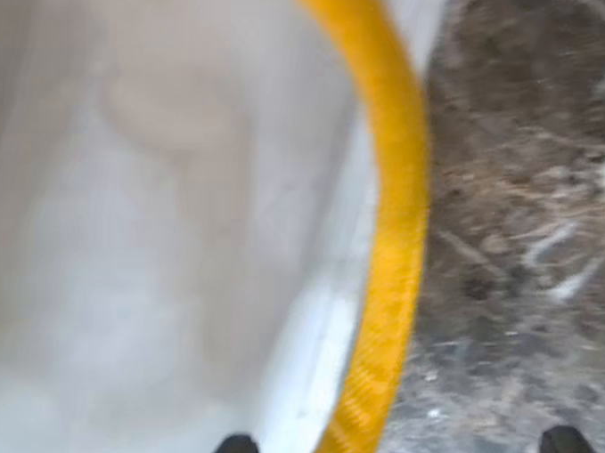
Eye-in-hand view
Prompt: Give me the range from the camera to point column 485, row 4.
Response: 241 mm

Prompt: From the camera, how far is point column 216, row 439?
Response: 224 mm

Prompt: From where this photo was taken, how far away is point column 485, row 6?
Response: 241 mm

